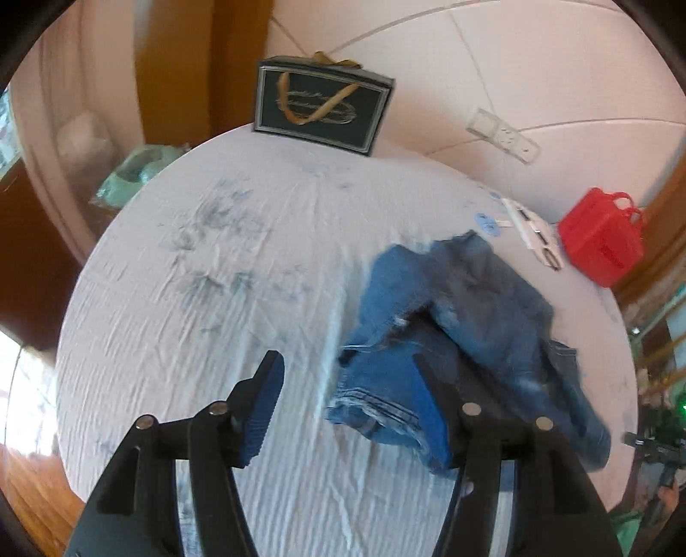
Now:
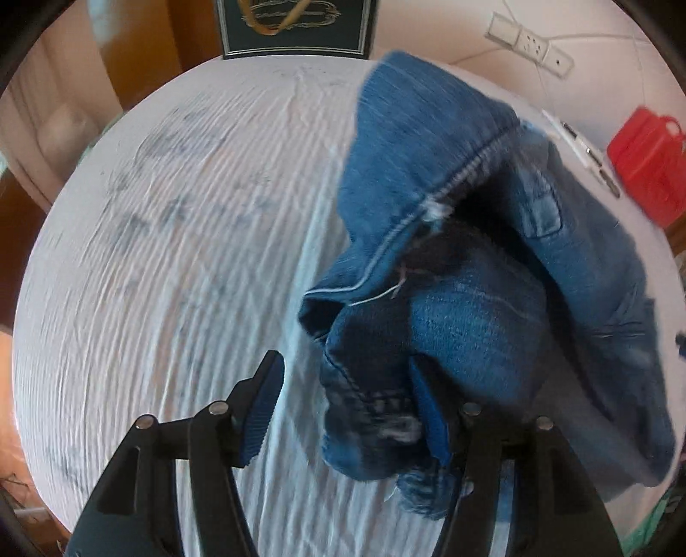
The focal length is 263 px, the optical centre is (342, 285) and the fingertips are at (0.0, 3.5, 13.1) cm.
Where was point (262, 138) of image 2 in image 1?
[299, 234]
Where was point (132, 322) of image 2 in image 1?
[218, 353]
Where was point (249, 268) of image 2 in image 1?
[300, 328]
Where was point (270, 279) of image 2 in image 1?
[313, 335]
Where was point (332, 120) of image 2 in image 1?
[345, 224]
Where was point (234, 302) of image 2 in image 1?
[292, 346]
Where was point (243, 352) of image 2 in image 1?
[299, 375]
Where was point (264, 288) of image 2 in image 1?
[310, 339]
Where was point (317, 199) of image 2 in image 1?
[337, 288]
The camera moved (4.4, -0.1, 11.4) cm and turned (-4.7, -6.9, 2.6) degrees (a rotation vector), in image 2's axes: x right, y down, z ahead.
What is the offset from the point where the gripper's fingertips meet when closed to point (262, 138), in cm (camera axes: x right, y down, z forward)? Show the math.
In image 1: (299, 234)
Lens distortion: too large to triangulate
Estimated depth ~ 23.4 cm
Right of the camera ~ -8.3 cm
Down from the camera ~ -15.3 cm
Offset = (right, down, depth) - fingertips = (-8.3, -15.3, 23.4) - (0.0, 3.5, 13.1) = (-8.3, -18.8, 10.3) cm
Between the fingers? no
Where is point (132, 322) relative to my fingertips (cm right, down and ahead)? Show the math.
In image 1: (218, 353)
Lens distortion: too large to triangulate
Estimated depth ~ 15.4 cm
Right of the camera ~ -16.2 cm
Down from the camera ~ 2.9 cm
Offset = (right, down, depth) - fingertips = (-16.2, 2.9, 15.4) - (0.0, 3.5, 13.1) = (-16.2, -0.6, 2.3) cm
Between the fingers? no
